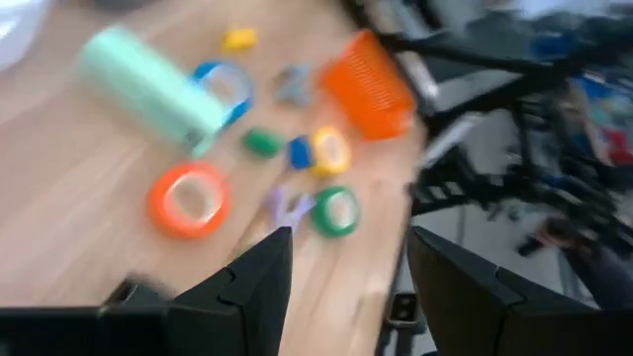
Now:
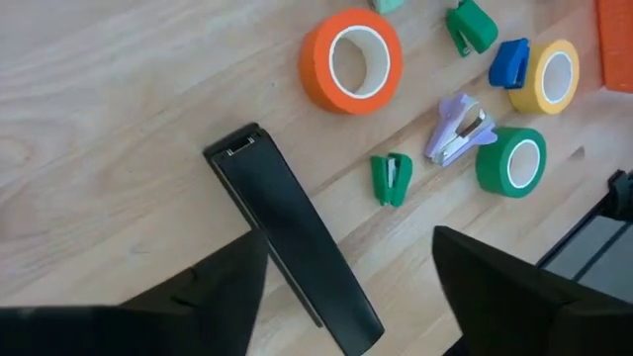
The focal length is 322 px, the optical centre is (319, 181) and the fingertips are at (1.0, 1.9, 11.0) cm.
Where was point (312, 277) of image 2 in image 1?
out of view
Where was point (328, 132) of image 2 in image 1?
[193, 254]
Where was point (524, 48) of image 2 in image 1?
[305, 141]
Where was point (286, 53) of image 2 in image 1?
[135, 216]
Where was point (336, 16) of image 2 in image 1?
[165, 175]
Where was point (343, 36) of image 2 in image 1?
[176, 186]
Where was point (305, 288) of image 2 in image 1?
out of view
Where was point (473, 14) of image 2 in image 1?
[262, 133]
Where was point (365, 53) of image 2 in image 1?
[197, 189]
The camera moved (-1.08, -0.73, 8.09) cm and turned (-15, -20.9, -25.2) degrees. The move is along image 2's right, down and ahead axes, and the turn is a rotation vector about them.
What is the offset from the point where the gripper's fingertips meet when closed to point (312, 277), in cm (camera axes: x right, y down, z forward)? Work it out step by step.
Same point in image 1: out of view, so can't triangulate
Estimated depth ≈ 19.5 cm
Right of the camera = (x − centre x) × depth / focal length = (312 − 319) × 19.5 / 322 = -0.4 cm
Down from the camera = (y − centre y) × depth / focal length = (277 − 181) × 19.5 / 322 = 5.8 cm
From the fingertips = (right, down, depth) − fingertips = (-0.4, 5.8, 19.5) − (1.0, 1.9, 11.0) = (-1.4, 3.9, 8.5) cm
Is that point where the fingertips would close? no
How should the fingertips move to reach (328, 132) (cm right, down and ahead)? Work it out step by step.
Same point in image 1: (193, 254)
Lens distortion: small
Without the rotation = (193, 254) rotated by (15, 20.9, 25.2) degrees = (314, 137)
Shift in x = 314 − 328 = -14 px
Pixels from centre = 314 − 319 = -5 px
Depth = (focal length × move right − pixels from centre × move ahead) / shift = (322 × (-1.08) − (-5) × 8.09) / (-14) = (-347.76 − (-40.45)) / (-14) = -307.31 / (-14) = 22.0 cm
Right of the camera = (x − centre x) × depth / focal length = (328 − 319) × 22.0 / 322 = 0.6 cm
Down from the camera = (y − centre y) × depth / focal length = (132 − 181) × 22.0 / 322 = -3.3 cm
From the fingertips = (right, down, depth) − fingertips = (0.6, -3.3, 22.0) − (1.0, 1.9, 11.0) = (-0.4, -5.2, 11.0) cm
Is that point where the fingertips would close? no
